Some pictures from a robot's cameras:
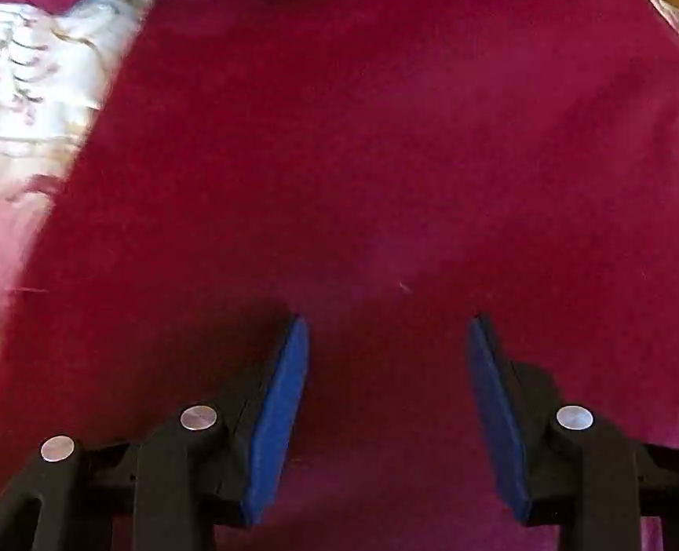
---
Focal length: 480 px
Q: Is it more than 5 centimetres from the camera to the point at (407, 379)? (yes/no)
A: Yes.
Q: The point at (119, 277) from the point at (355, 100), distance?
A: About 10.3 centimetres.
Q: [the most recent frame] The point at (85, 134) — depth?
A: About 12.7 centimetres.
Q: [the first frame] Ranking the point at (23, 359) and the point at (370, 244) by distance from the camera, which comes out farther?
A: The point at (370, 244).
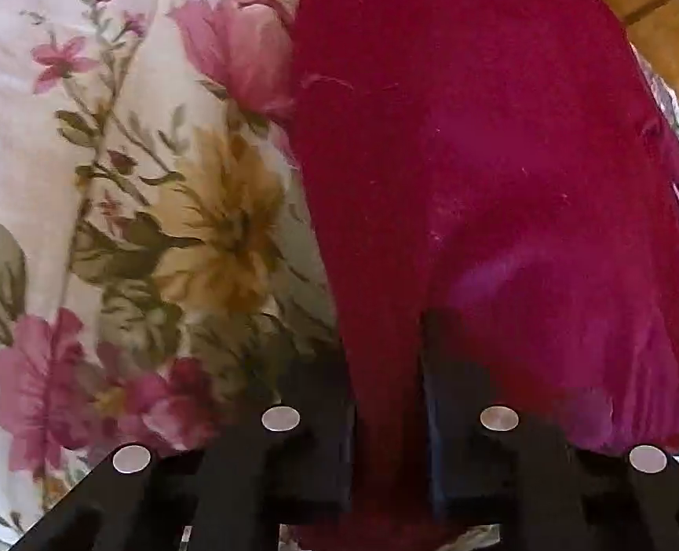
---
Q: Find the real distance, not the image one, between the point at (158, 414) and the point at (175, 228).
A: About 3.9 centimetres.
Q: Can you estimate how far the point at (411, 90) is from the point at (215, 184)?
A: About 7.6 centimetres.
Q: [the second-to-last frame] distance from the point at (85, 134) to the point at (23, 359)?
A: About 6.8 centimetres.
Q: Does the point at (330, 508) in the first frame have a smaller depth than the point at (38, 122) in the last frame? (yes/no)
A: No.
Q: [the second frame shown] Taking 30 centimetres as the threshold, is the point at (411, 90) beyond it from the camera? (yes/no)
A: No.
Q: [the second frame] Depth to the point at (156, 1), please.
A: About 10.7 centimetres.
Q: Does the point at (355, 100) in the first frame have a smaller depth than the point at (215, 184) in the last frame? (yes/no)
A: No.
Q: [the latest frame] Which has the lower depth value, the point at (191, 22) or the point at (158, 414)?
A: The point at (158, 414).
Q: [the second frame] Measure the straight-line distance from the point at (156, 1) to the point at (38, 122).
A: About 4.9 centimetres.
